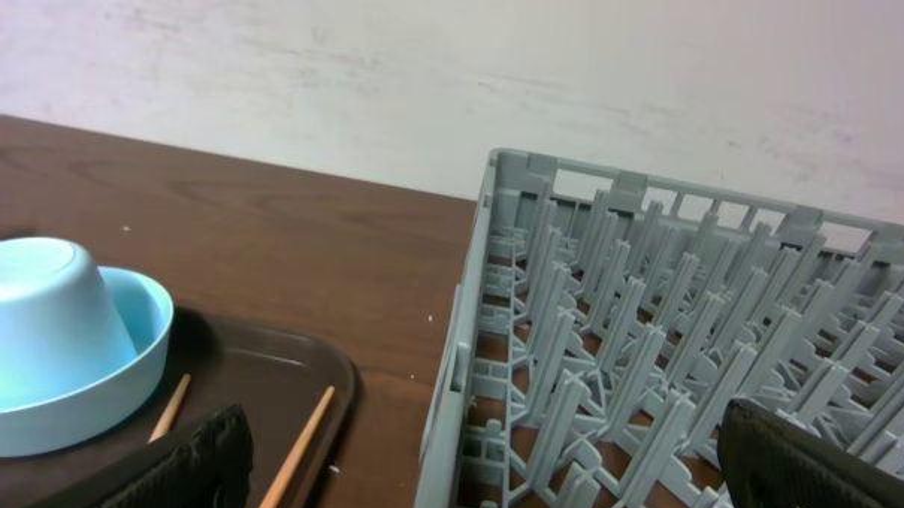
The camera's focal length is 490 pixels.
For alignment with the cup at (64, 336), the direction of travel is left.
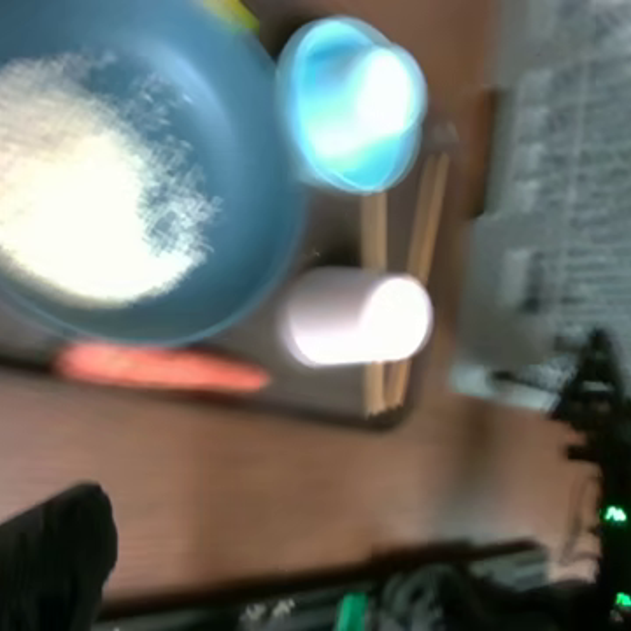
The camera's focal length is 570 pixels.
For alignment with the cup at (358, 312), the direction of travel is left.
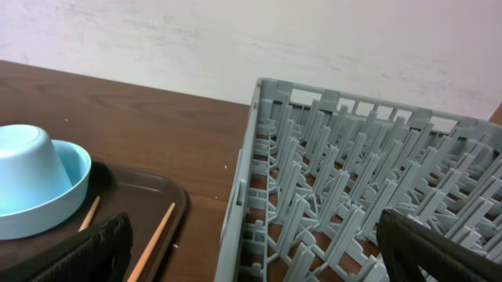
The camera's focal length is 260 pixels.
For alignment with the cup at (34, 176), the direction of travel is left.
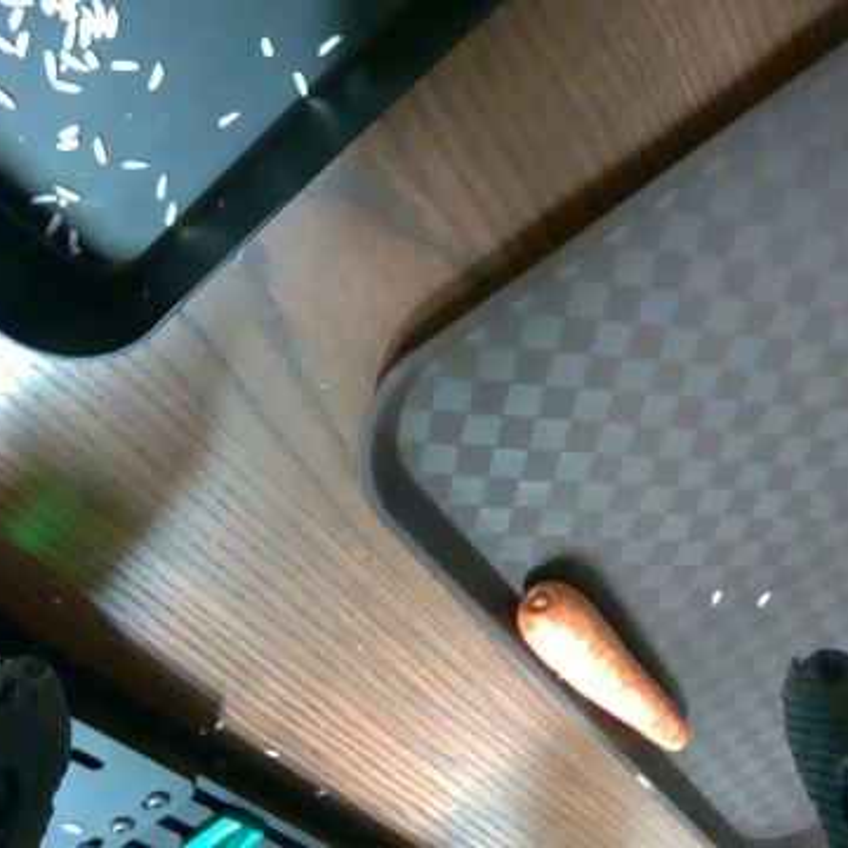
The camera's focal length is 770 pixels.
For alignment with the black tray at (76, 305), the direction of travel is left.
